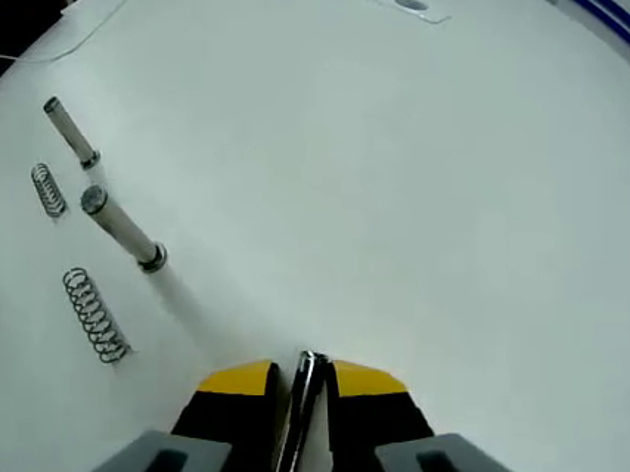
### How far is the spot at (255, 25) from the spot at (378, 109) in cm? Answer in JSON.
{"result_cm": 16.5}

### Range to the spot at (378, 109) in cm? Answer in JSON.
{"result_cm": 19.3}

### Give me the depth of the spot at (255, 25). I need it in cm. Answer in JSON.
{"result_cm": 24.9}

